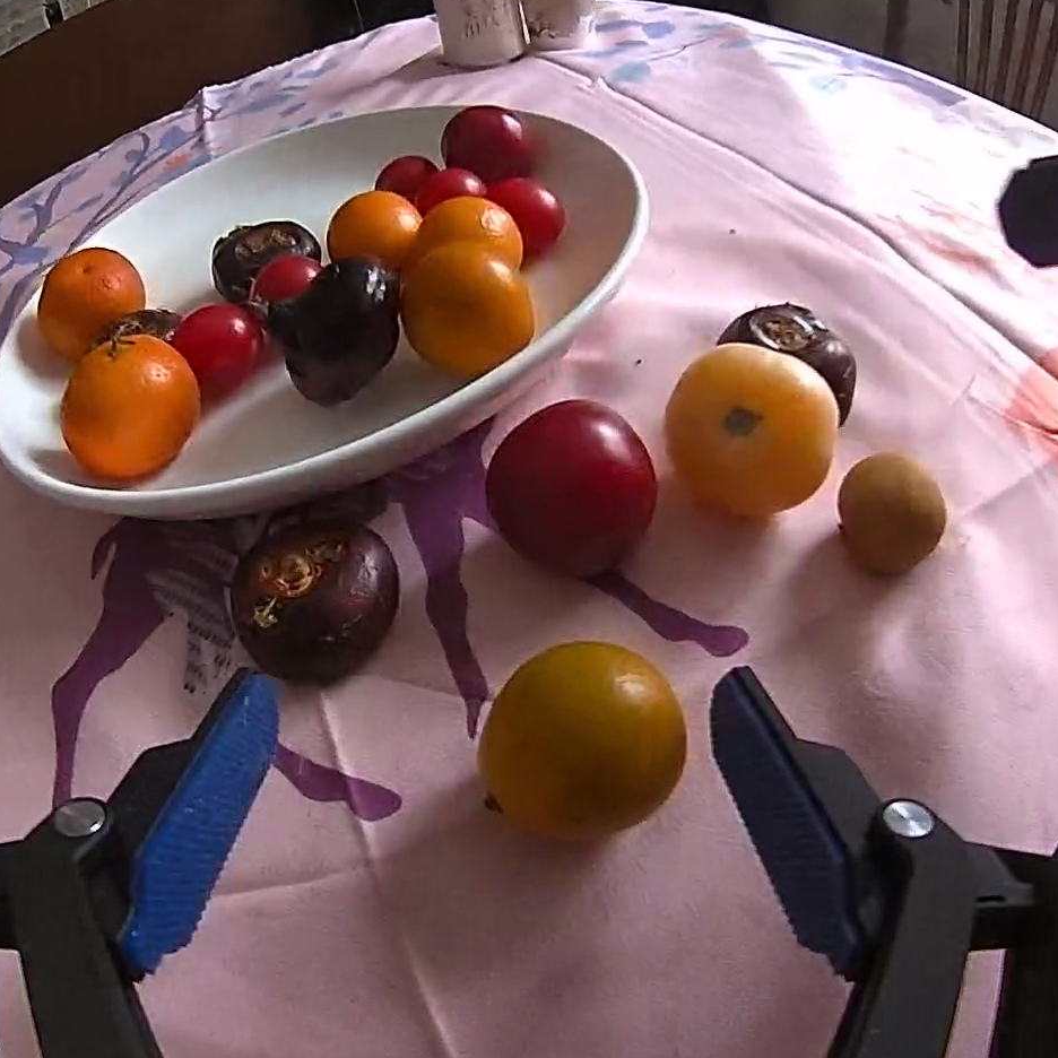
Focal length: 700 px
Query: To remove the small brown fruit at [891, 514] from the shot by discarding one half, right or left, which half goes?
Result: right
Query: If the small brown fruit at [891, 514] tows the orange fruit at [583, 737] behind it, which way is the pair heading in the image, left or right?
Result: right
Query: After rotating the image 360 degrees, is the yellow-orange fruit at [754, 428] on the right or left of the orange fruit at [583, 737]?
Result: right
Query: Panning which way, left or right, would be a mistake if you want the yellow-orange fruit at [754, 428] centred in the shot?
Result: left
